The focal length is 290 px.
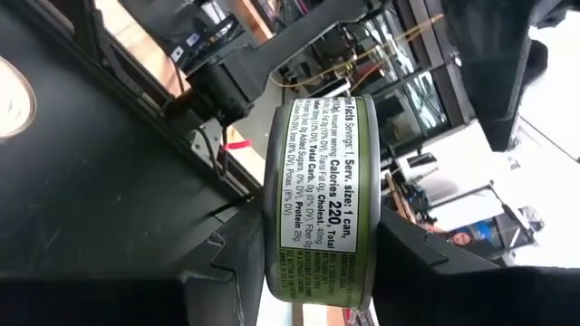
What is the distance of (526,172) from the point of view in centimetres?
391.9

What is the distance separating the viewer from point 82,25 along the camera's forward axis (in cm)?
33.9

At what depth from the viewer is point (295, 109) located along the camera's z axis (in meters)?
0.10

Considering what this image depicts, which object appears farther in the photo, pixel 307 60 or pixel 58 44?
pixel 307 60

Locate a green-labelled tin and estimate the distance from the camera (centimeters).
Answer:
(316,199), 8.6 centimeters

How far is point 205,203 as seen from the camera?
45.0 cm

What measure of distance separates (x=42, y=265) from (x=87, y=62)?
24.9cm

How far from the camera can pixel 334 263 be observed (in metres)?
0.09

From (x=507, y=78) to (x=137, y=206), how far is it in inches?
14.26

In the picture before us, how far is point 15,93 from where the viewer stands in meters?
0.24

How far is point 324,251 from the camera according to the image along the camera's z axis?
3.40 inches

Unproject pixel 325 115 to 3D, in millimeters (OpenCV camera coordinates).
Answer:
(12, -15, 98)

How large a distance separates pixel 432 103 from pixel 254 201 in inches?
191.49

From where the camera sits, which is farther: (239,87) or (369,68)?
(369,68)

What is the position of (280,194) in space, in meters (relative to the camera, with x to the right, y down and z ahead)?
(-0.003, 0.010, 0.088)

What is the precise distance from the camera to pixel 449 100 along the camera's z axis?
428.0cm

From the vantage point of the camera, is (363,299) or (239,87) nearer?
(363,299)

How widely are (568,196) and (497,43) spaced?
4.79m
